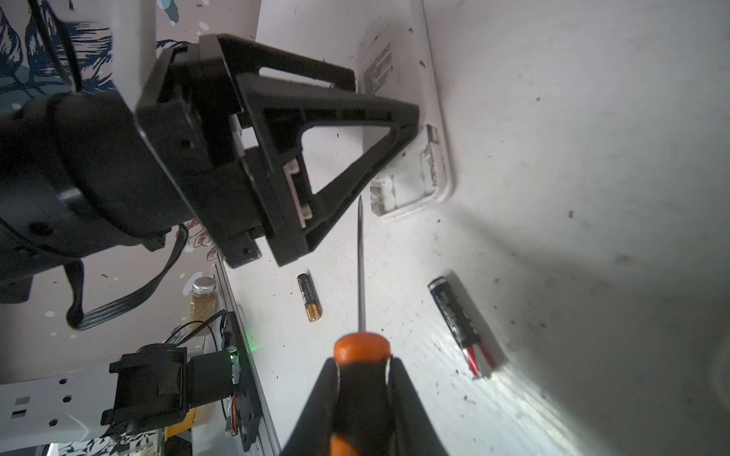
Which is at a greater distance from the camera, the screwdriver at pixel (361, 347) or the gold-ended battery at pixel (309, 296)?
The gold-ended battery is further away.
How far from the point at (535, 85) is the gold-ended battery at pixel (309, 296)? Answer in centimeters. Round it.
Straight line: 21 centimeters.
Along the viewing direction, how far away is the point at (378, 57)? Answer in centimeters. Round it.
It's 15 centimeters away.
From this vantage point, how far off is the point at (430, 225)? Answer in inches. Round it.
Its depth is about 5 inches.
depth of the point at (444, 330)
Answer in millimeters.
129 millimeters from the camera.
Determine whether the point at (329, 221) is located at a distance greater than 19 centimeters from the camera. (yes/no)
No.
